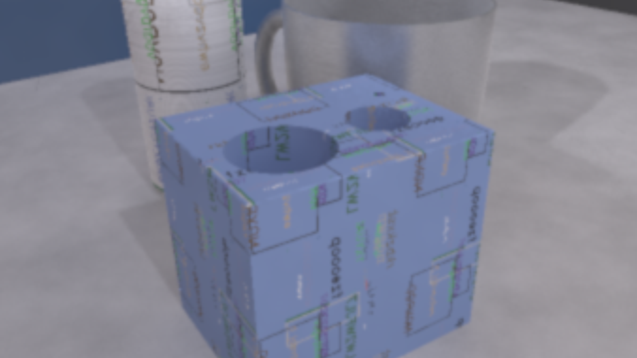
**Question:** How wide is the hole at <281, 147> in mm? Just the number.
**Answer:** 35

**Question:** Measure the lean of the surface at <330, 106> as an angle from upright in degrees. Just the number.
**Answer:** 90

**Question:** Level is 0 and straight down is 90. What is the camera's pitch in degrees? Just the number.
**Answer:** 27

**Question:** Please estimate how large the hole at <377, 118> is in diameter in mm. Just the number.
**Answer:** 22

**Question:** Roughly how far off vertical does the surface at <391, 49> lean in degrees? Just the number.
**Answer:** 0

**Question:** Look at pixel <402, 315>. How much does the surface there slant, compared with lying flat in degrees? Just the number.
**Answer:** 90

